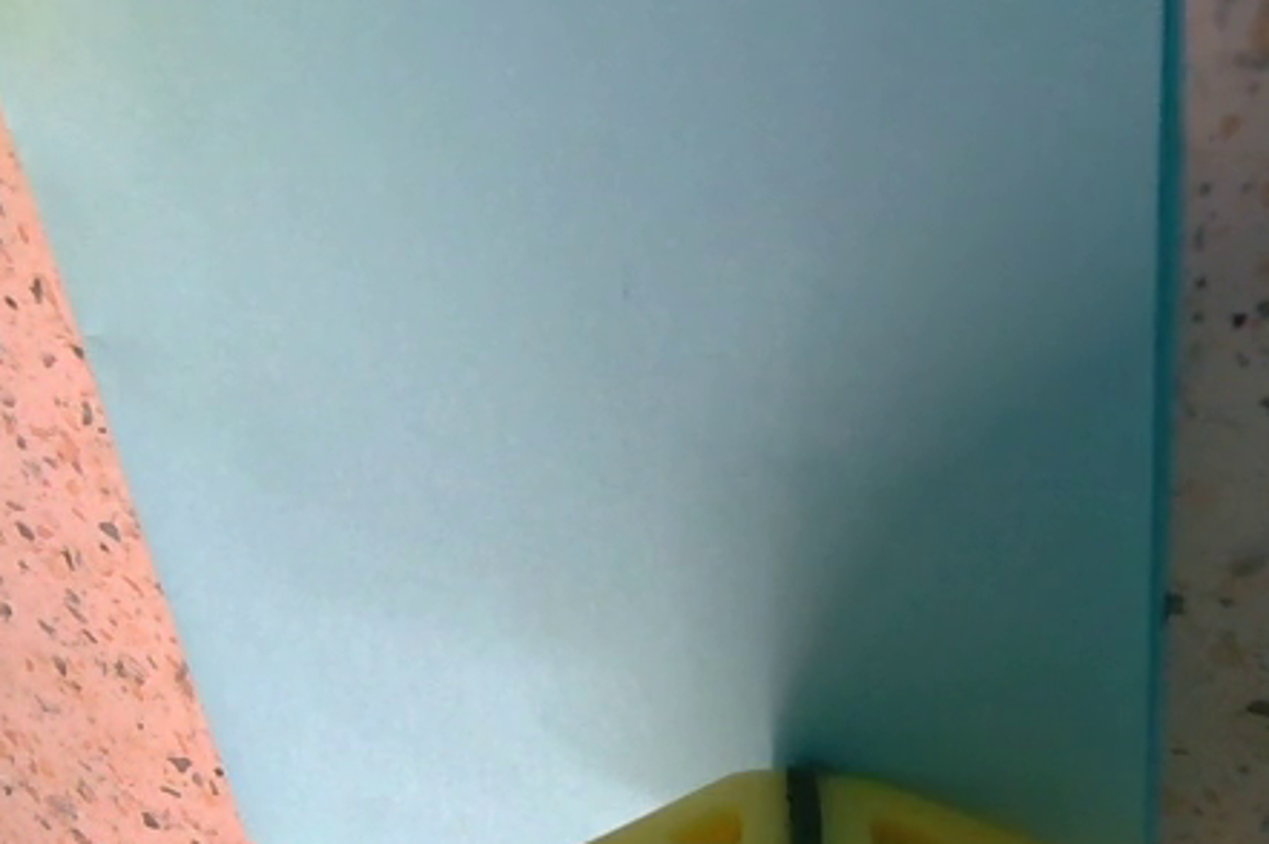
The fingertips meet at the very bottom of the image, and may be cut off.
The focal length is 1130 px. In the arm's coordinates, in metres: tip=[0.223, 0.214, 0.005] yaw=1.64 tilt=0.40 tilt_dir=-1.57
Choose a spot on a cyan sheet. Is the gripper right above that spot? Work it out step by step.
Cyan sheet: pixel (595, 144)
Where the gripper would land: (818, 829)
Gap right in the picture ≈ -0.015 m
Gap up in the picture ≈ 0.056 m
Picture right, in the arm's axes = (cos(yaw), sin(yaw)) = (cos(1.64), sin(1.64)) = (-0.069, 0.998)
Picture up, in the arm's axes = (-sin(yaw), cos(yaw)) = (-0.998, -0.069)
Move = gap right × picture right + gap up × picture up = -0.015 × (-0.069, 0.998) + 0.056 × (-0.998, -0.069) = (-0.055, -0.019) m
New position = tip + move = (0.223, 0.214) + (-0.055, -0.019) = (0.168, 0.195) m
Length of the move = √((-0.055)² + (-0.019)²) = 0.058 m
Lined up (within 0.02 m)? 0.058 ≥ 0.02, so no
